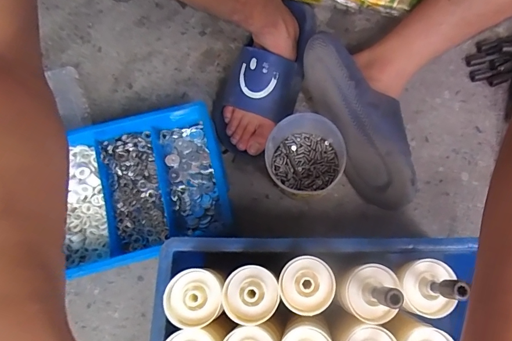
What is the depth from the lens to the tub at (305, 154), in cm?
54.5
